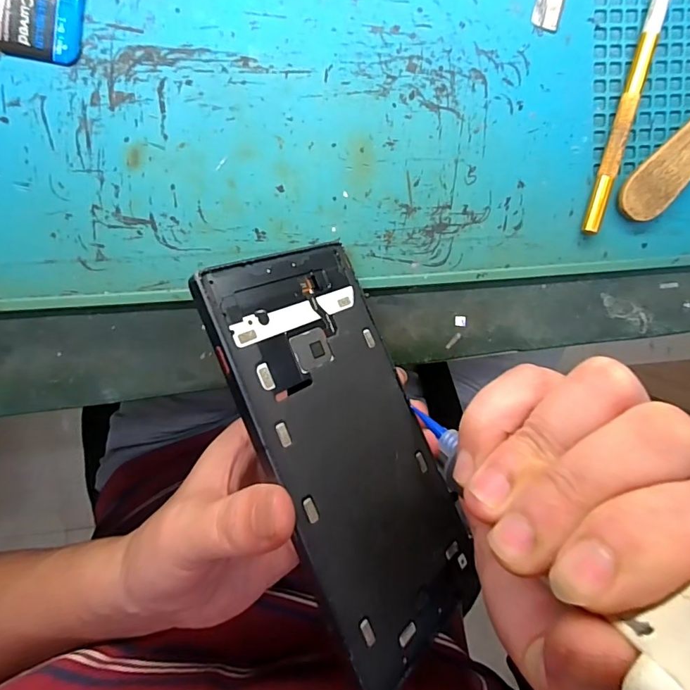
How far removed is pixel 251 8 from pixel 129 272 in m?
0.13

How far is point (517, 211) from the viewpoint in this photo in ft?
0.72

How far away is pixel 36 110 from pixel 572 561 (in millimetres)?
254

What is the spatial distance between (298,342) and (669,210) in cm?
20.2

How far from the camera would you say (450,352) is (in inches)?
9.20

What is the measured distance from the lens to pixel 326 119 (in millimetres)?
203

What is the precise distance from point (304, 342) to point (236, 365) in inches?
1.26

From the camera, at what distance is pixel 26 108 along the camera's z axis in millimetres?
190

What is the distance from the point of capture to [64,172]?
0.20 m

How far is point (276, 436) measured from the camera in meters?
0.17

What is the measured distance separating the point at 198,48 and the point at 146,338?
0.440 ft

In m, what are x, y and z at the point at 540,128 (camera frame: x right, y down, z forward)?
(0.096, -0.107, 0.213)

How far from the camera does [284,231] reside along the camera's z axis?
0.21m

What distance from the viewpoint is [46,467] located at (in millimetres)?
980

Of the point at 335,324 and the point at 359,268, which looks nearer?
the point at 335,324

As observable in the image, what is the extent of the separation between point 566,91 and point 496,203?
0.207 ft

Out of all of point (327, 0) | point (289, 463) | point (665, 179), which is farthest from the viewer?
point (665, 179)

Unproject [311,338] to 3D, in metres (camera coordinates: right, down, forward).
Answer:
(-0.014, -0.004, 0.187)

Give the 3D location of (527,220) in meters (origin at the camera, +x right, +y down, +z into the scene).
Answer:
(0.091, -0.064, 0.222)

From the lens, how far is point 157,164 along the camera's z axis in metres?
0.20

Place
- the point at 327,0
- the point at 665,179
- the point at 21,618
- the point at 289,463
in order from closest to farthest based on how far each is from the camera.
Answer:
1. the point at 289,463
2. the point at 327,0
3. the point at 665,179
4. the point at 21,618
